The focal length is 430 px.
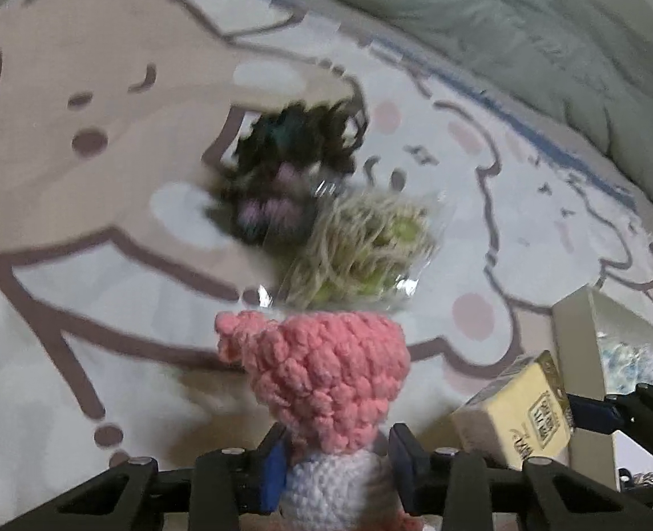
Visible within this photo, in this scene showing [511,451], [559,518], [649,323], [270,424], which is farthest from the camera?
[649,323]

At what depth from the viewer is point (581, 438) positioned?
0.288m

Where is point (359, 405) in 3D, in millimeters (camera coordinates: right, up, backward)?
(10, -42, -123)

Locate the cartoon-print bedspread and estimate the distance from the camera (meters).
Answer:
(28, 260), 0.191 meters

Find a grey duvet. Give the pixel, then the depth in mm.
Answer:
[484, 20], 591 mm

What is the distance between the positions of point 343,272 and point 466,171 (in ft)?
0.792

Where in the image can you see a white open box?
(621, 340)

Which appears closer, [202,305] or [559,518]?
[559,518]

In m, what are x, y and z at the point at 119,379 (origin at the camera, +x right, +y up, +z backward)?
(-0.103, -0.052, -0.187)

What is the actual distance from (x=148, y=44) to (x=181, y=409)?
0.304 metres

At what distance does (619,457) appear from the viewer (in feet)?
1.046

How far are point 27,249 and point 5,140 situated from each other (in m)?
0.092

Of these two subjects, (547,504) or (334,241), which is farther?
(334,241)

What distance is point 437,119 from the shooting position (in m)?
0.437

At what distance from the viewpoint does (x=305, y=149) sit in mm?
237

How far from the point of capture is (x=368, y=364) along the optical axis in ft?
0.409

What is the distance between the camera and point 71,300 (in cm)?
19.3

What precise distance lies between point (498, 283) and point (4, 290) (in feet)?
1.186

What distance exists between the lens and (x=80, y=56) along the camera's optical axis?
0.902ft

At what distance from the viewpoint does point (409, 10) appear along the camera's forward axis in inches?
22.19
